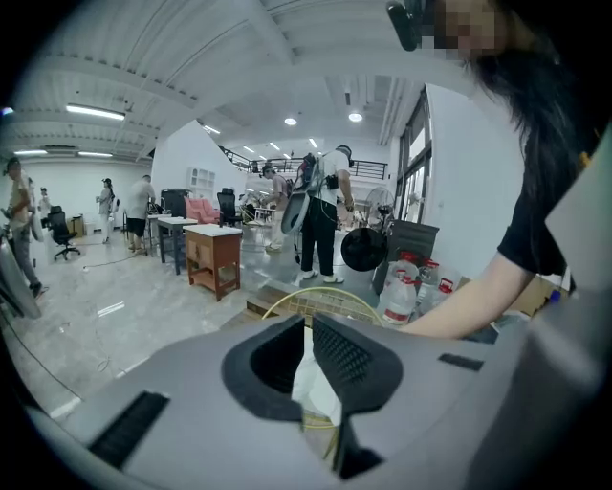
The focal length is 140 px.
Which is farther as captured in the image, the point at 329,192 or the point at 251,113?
the point at 251,113

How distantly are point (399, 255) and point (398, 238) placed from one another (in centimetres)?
17.2

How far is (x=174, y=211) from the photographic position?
2360mm

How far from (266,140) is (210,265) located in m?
7.077

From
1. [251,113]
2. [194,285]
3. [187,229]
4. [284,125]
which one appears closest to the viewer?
[187,229]

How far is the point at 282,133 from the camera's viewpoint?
19.168 feet

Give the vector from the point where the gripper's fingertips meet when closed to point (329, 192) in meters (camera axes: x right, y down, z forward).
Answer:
(0.226, -0.587, 1.350)

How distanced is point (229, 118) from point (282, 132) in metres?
2.607

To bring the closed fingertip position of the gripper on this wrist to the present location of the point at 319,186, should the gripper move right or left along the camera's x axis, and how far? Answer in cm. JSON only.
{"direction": "right", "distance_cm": 12.3}

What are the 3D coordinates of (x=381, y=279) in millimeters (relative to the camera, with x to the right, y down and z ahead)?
(851, 421, 1532)

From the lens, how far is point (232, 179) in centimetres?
543.4

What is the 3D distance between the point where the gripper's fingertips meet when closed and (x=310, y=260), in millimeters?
1640

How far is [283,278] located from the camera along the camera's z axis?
1.803 m

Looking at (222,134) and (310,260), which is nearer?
(310,260)

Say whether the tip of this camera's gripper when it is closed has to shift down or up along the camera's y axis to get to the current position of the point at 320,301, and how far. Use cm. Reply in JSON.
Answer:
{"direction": "down", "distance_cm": 53.1}

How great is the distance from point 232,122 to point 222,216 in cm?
670.1

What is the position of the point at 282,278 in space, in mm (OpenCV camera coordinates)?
(-310, 447, 1772)

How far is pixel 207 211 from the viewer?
2873mm

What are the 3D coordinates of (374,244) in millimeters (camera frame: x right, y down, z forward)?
(733, 11, 1490)

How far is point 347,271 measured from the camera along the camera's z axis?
2.191 m

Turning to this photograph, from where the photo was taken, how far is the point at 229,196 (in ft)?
10.686

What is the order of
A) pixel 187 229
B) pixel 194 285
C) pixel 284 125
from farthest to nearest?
pixel 284 125
pixel 194 285
pixel 187 229

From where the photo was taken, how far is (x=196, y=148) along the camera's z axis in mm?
3418

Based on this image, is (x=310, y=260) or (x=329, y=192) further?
(x=310, y=260)

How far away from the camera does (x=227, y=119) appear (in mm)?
4844

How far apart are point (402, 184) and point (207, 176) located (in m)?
6.792

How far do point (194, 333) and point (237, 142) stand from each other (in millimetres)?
8033
